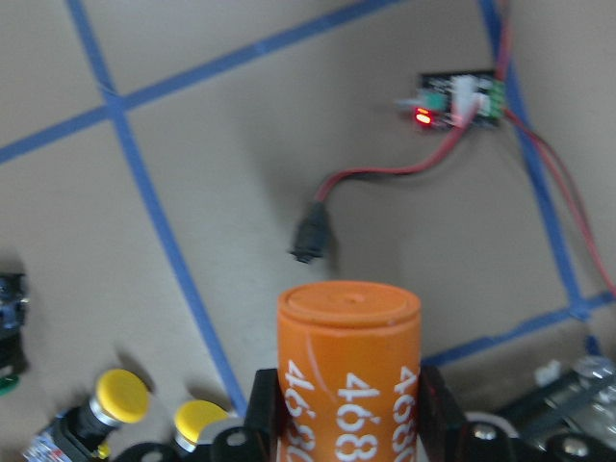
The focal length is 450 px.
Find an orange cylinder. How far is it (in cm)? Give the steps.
Position in the image: (347, 332)
Opposite edges: (278, 371), (418, 371)
Size in pixels = 418 - 278 = 140 px
Actual size ~ 4.1 cm
Distance = focal length * actual size / size in pixels = 450 * 4.1 / 140 = 13.2 cm
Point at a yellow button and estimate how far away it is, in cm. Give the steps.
Position in the image: (122, 398)
Opposite edges: (122, 370), (122, 422)
Size in pixels = 422 - 370 = 52 px
Actual size ~ 3.2 cm
Distance = focal length * actual size / size in pixels = 450 * 3.2 / 52 = 27.7 cm
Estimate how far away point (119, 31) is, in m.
0.270
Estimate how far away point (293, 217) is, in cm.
28.0
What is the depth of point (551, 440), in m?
0.103
